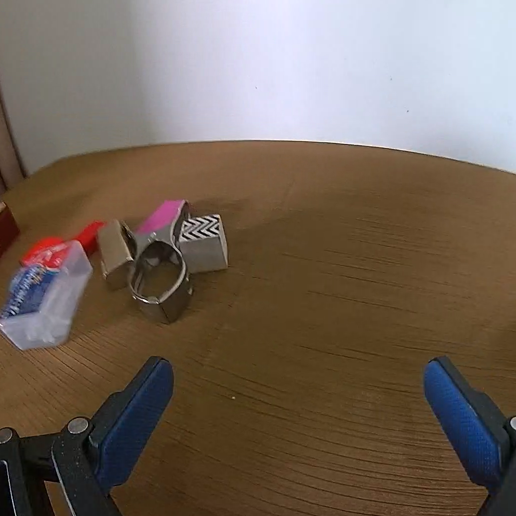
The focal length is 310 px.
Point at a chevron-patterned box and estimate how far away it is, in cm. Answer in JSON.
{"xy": [204, 249], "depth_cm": 21.1}
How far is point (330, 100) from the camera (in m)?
0.403
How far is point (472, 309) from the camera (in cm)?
18.0
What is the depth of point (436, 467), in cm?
10.9
